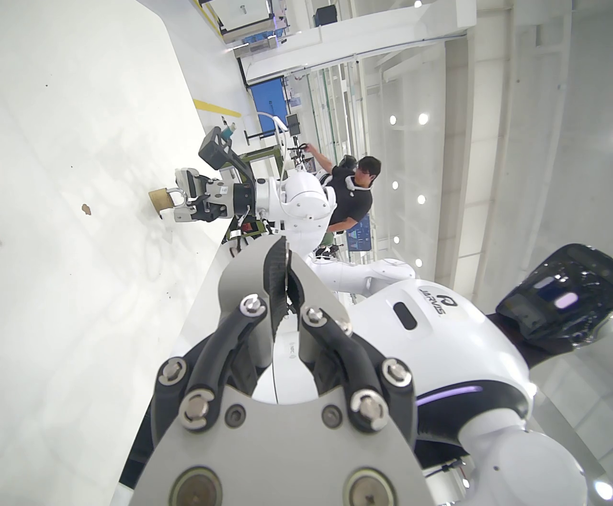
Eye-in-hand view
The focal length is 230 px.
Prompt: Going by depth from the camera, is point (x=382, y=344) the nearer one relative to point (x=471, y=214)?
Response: Yes.

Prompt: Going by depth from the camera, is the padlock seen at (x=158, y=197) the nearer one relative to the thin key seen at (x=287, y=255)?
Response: No.

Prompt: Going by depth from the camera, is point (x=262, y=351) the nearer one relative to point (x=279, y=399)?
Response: Yes.

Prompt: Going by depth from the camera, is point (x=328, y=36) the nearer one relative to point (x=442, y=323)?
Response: No.

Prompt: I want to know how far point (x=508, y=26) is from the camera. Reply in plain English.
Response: Estimated at 89.2 in.

